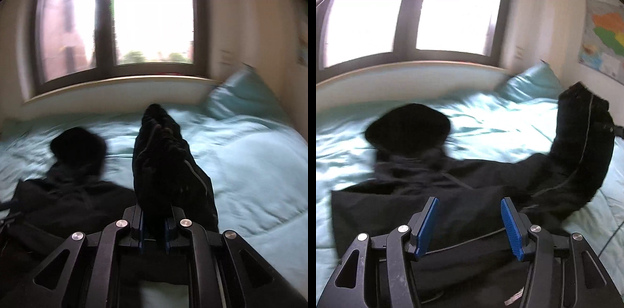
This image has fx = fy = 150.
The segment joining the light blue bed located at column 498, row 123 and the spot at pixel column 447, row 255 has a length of 53.9 cm.
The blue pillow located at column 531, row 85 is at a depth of 69.3 cm.
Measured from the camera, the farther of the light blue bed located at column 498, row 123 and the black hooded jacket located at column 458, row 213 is the light blue bed.
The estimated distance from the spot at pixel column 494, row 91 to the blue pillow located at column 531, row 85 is 22.1 cm.
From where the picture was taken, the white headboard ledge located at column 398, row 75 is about 55.1 cm away.
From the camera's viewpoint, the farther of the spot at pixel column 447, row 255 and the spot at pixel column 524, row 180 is the spot at pixel column 524, row 180.
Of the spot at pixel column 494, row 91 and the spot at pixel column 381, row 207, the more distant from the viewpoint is the spot at pixel column 494, row 91.
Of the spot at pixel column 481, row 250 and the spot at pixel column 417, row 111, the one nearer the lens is the spot at pixel column 481, row 250.
